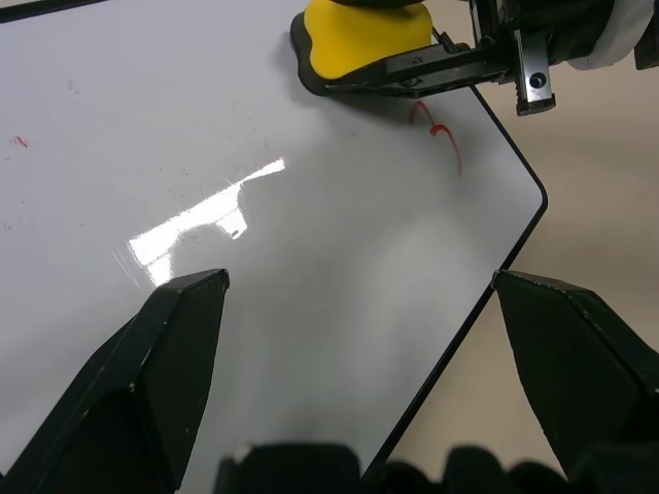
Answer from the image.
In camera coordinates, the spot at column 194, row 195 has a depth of 15 cm.
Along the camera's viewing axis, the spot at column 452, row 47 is 17 cm out.
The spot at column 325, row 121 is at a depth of 18 cm.
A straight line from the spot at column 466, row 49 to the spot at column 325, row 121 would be 7 cm long.
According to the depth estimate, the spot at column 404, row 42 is 18 cm from the camera.
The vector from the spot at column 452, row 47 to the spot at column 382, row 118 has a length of 4 cm.
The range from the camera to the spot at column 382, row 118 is 19 cm.
